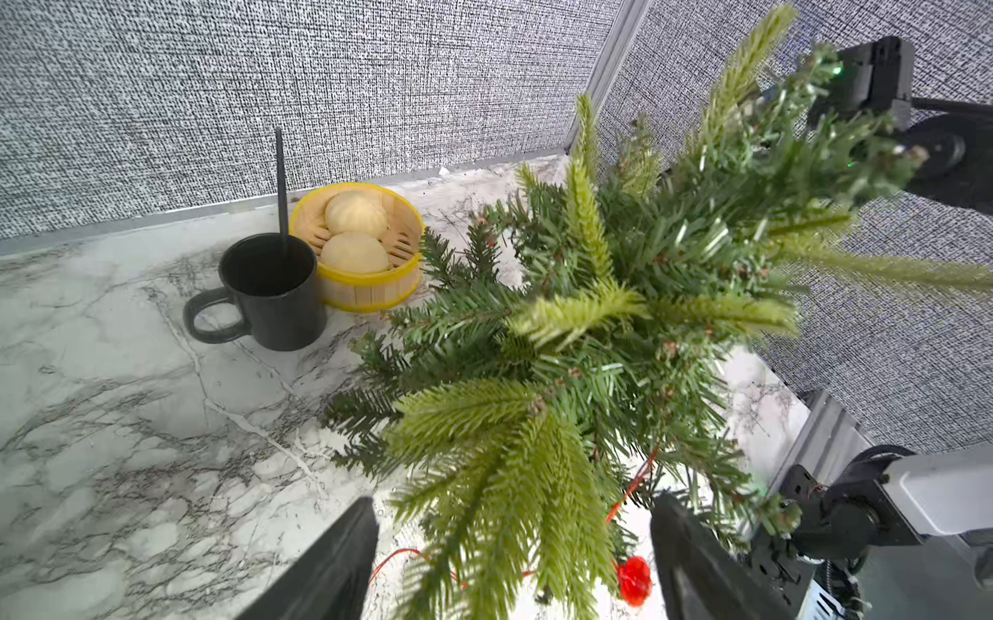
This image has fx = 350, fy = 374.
Query: For alignment with the black mug, what lateral step should the arm take, in inches?
Result: 10.0 in left.
Query: Determine whether the yellow-rimmed steamer basket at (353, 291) is positioned to the right of the gripper in the frame.
Result: No.
Query: Along the line the hand is pointing, how far ahead of the fingertips does the yellow-rimmed steamer basket lie, in inches?
Result: 12.5 in.
Query: Camera distance of the black mug, in inches?
Result: 14.4 in.
